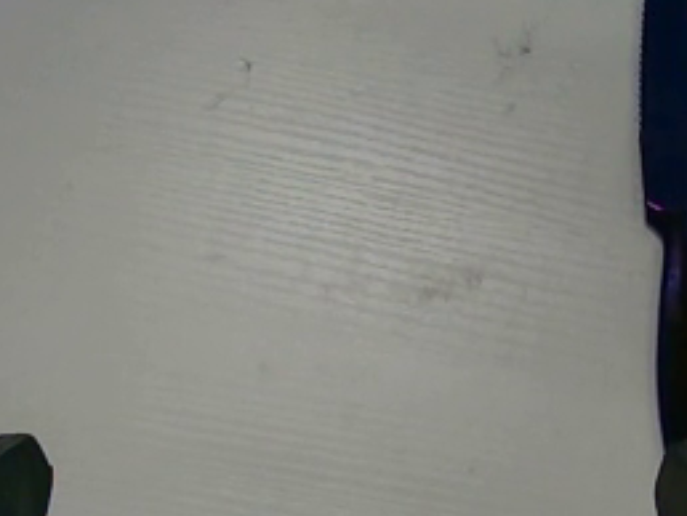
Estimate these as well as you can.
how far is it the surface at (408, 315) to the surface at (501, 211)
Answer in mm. roughly 47 mm
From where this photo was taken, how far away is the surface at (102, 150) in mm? roughly 366 mm
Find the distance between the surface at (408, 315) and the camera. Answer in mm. roughly 344 mm
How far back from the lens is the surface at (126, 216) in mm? roughly 360 mm
